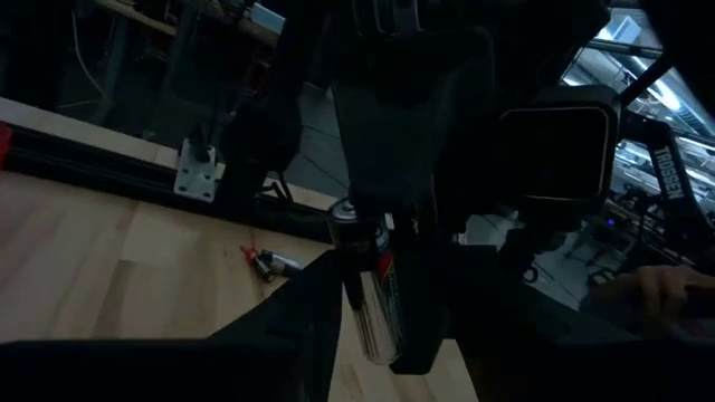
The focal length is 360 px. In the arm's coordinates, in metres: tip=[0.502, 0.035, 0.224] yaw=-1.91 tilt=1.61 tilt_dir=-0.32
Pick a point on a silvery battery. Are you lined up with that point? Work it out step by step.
Silvery battery: pixel (361, 239)
Where the gripper would land if lowered vertically: (393, 267)
Error right in the picture ≈ -0.016 m
Error up in the picture ≈ -0.016 m, after correcting for the viewing angle (in raw pixels, the point is above the landing spot)
Picture right, in the arm's axes = (cos(yaw), sin(yaw)) = (cos(-1.91), sin(-1.91)) = (-0.333, -0.943)
Picture up, in the arm's axes = (-sin(yaw), cos(yaw)) = (0.943, -0.333)
Move = error right * picture right + error up * picture up = -0.016 * (-0.333, -0.943) + (-0.016) * (0.943, -0.333) = (-0.010, 0.020) m
Target = tip + move = (0.502, 0.035) + (-0.010, 0.020) = (0.492, 0.055) m
Distance to move = sqrt((-0.010)^2 + 0.020^2) = 0.022 m
Lined up (within 0.02 m)? 0.022 >= 0.02, so no
